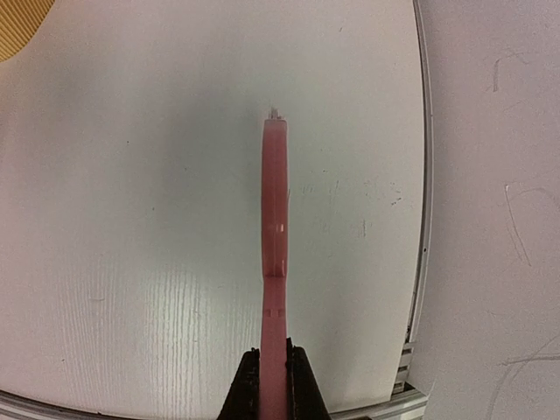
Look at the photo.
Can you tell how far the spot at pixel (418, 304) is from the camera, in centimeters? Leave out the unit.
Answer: 38.7
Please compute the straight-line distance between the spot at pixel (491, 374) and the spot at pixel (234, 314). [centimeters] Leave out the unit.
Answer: 31.2
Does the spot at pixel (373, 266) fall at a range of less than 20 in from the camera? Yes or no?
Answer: Yes.
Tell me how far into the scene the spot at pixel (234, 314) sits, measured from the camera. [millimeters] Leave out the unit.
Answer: 301
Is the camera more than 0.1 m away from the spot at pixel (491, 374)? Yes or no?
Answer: Yes.
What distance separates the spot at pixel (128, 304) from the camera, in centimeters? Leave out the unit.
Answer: 27.2
